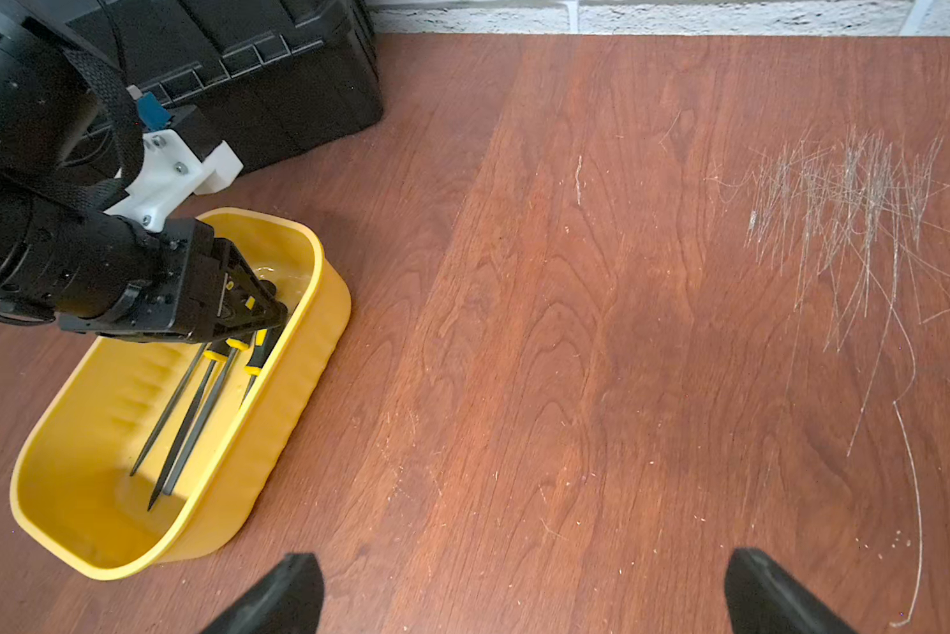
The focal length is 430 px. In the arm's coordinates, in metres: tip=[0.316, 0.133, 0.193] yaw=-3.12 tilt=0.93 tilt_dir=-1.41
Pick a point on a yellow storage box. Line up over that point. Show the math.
Yellow storage box: at (76, 495)
Spot straight below the gripper: (585, 566)
Error right in the picture ≈ -0.368 m
Error up in the picture ≈ 0.038 m
Picture right, in the arm's axes = (cos(yaw), sin(yaw)) = (cos(-3.12), sin(-3.12)) = (-1.000, -0.022)
Picture up, in the arm's axes = (-sin(yaw), cos(yaw)) = (0.022, -1.000)
Move = error right × picture right + error up × picture up = -0.368 × (-1.000, -0.022) + 0.038 × (0.022, -1.000) = (0.369, -0.030) m
Goal = tip + move = (0.316, 0.133) + (0.369, -0.030) = (0.685, 0.103) m
Length of the move = √(0.369² + (-0.030)²) = 0.370 m
Lined up to begin with (within 0.02 m)? 0.370 ≥ 0.02, so no
